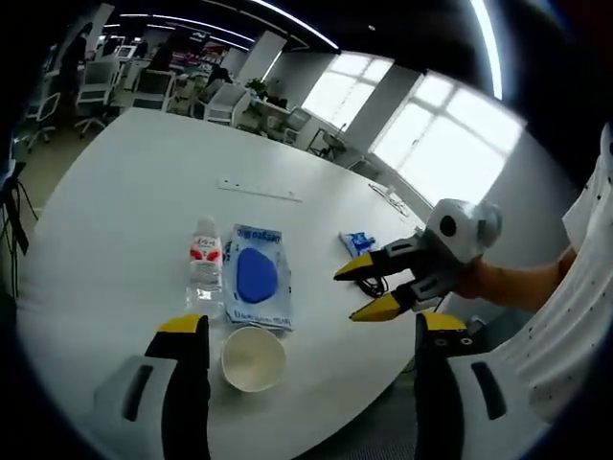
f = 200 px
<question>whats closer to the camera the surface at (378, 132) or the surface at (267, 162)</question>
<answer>surface at (267, 162)</answer>
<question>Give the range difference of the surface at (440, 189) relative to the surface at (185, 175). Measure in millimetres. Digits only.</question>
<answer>1706</answer>
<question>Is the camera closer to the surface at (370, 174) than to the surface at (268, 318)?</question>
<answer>no</answer>
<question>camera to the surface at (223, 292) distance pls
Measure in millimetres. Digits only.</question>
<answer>267</answer>
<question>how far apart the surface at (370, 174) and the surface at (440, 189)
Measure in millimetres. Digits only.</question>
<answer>977</answer>
